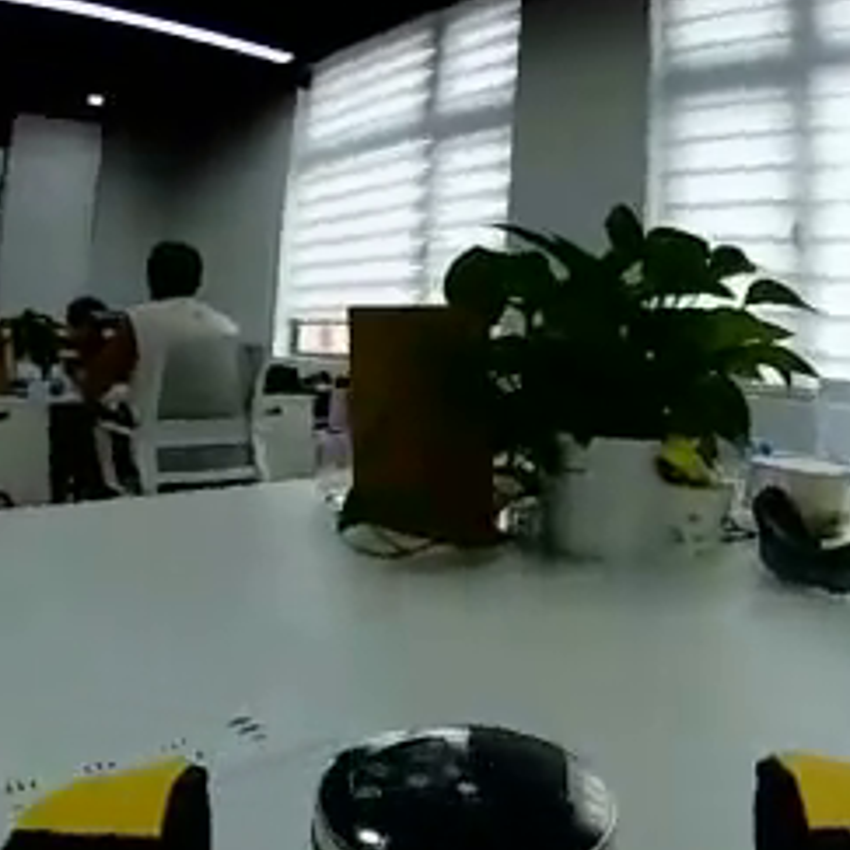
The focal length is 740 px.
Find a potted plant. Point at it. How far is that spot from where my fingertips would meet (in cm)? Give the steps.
Where the fingertips would meet: at (475, 727), depth: about 12.4 cm
Potted plant: at (624, 348), depth: about 70.6 cm
Forward = object depth - fingertip depth = 70.6 - 12.4 = 58.2 cm
Right of the fingertips: about 13.4 cm
Down from the fingertips: about -14.5 cm
Total distance = sqrt(forward^2 + right^2 + down^2) = sqrt(58.2^2 + 13.4^2 + (-14.5)^2) = 61.5 cm
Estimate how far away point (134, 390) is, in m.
2.21
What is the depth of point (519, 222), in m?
2.81
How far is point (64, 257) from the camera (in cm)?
415.4
